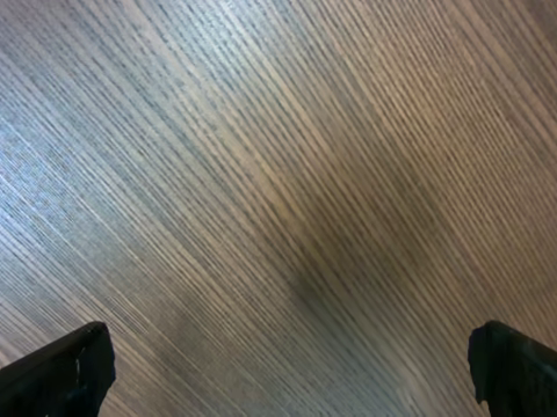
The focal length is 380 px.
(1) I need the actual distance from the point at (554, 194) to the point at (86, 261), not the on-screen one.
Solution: 18.7 cm
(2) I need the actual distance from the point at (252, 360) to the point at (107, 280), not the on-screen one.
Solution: 6.8 cm
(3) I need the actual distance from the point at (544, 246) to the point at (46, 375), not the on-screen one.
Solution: 17.0 cm
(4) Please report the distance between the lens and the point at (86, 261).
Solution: 15.3 cm
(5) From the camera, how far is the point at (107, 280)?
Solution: 15.4 cm
